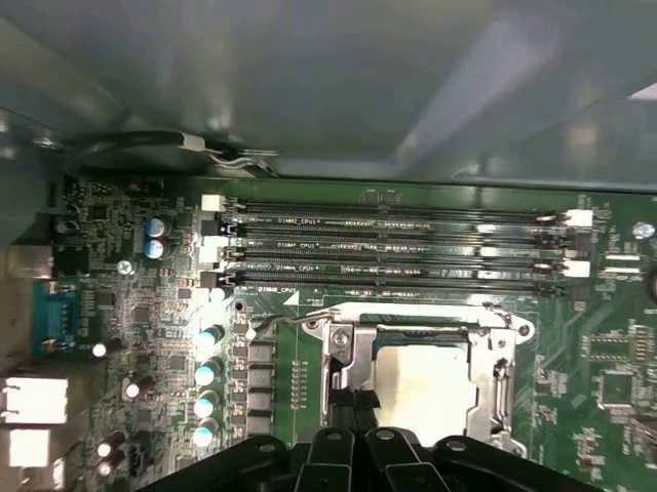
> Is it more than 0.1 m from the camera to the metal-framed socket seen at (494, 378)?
Yep.
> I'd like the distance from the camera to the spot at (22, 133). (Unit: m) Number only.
0.116
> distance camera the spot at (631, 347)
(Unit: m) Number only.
0.184
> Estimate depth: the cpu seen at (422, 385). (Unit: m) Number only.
0.175
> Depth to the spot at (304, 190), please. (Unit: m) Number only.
0.179
